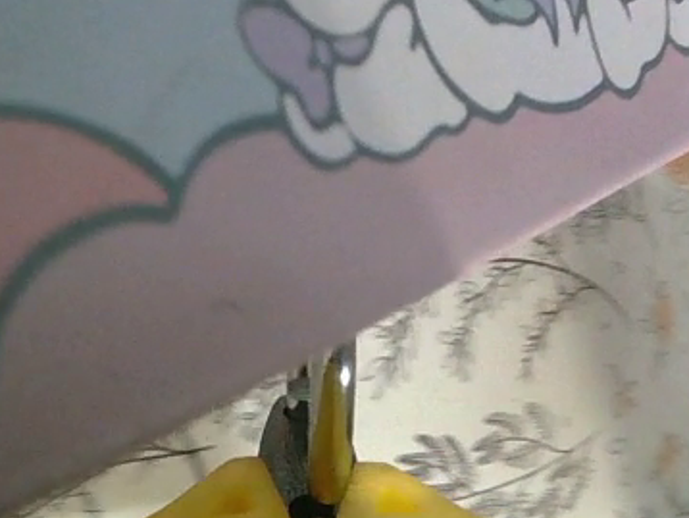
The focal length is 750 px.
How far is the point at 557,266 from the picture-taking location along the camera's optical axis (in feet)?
0.687

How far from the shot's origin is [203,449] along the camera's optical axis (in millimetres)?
126

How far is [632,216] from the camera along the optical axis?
243 millimetres

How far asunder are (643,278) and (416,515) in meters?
0.193

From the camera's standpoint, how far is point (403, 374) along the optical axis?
0.163 metres

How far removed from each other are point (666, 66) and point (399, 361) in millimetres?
94

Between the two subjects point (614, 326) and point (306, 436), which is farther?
point (614, 326)

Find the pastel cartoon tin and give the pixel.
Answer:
(66, 141)

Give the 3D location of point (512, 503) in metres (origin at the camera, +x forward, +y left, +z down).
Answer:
(0.193, -0.042, 0.061)

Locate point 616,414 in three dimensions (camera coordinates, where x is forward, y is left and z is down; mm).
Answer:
(233, -82, 47)

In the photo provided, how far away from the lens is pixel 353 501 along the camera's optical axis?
0.081 meters

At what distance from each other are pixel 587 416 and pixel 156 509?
5.58 inches

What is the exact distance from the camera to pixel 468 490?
179 mm

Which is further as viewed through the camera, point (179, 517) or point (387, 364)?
point (387, 364)

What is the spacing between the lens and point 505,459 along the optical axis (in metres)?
0.190

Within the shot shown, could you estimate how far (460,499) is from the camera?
0.580 feet

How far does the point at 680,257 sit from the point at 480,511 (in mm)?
137
